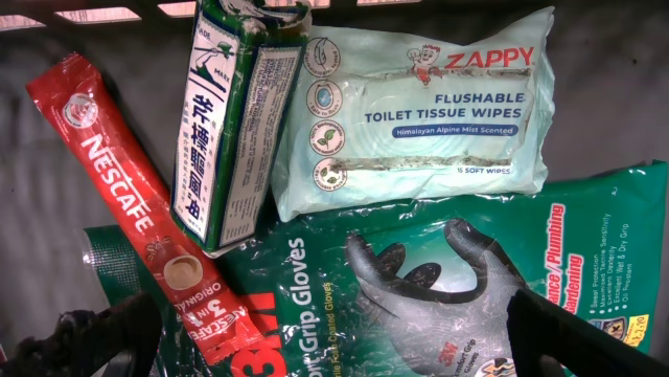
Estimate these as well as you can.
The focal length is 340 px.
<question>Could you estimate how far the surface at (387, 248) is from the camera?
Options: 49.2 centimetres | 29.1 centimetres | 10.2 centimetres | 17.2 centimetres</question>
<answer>17.2 centimetres</answer>
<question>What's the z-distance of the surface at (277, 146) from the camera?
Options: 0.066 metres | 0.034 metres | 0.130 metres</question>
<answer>0.130 metres</answer>
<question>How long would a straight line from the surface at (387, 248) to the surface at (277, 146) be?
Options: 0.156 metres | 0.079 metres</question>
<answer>0.079 metres</answer>
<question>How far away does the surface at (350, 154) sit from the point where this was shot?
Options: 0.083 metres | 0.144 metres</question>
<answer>0.144 metres</answer>
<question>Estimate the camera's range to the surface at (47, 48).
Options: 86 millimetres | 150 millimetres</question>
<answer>150 millimetres</answer>
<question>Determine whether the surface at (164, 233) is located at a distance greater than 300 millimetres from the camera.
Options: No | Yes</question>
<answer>No</answer>
